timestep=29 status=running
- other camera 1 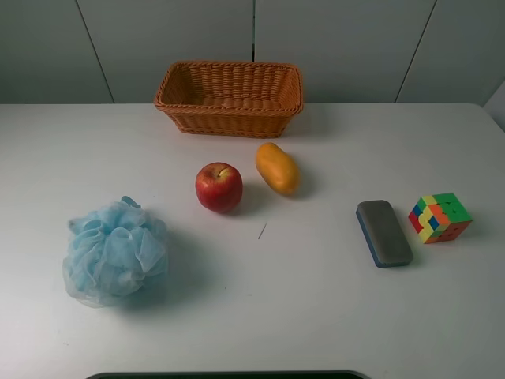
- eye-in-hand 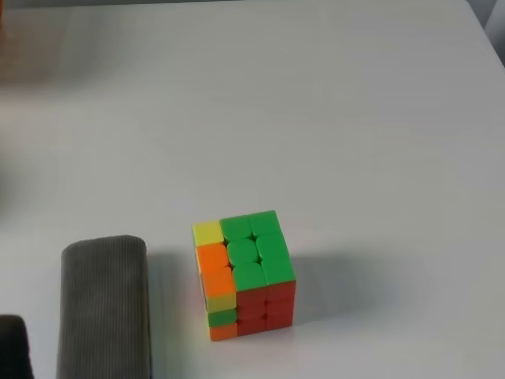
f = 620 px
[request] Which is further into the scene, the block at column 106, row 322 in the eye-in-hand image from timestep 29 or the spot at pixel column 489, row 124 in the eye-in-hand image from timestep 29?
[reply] the spot at pixel column 489, row 124 in the eye-in-hand image from timestep 29
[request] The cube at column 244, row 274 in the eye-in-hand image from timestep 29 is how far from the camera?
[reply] 33.6 cm
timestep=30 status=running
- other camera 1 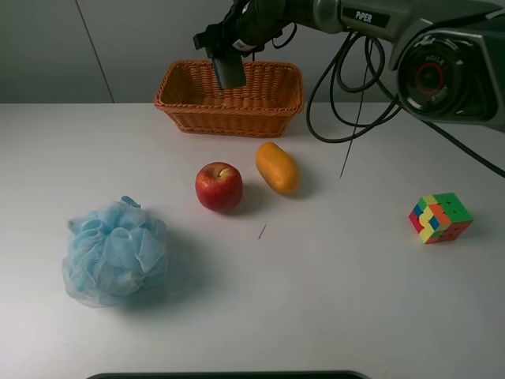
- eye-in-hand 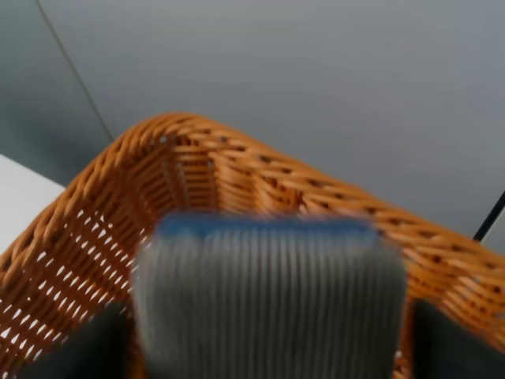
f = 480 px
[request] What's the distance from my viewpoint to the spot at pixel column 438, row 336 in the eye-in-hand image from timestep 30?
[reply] 11.1 cm
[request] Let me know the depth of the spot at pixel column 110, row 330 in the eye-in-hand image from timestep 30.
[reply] 10.2 cm
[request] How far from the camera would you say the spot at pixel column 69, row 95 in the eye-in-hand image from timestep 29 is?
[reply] 52.0 cm
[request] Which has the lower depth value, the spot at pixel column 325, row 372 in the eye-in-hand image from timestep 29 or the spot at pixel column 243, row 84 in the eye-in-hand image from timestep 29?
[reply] the spot at pixel column 325, row 372 in the eye-in-hand image from timestep 29
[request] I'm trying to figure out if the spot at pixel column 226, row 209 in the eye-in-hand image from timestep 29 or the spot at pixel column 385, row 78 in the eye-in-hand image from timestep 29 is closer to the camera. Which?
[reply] the spot at pixel column 226, row 209 in the eye-in-hand image from timestep 29
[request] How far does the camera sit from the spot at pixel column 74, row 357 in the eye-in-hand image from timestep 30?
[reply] 8.5 cm
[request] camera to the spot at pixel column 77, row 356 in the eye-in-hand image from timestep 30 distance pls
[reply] 8.6 cm
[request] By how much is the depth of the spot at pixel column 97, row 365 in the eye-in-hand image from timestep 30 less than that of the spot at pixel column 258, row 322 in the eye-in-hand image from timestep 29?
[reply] 27.8 cm
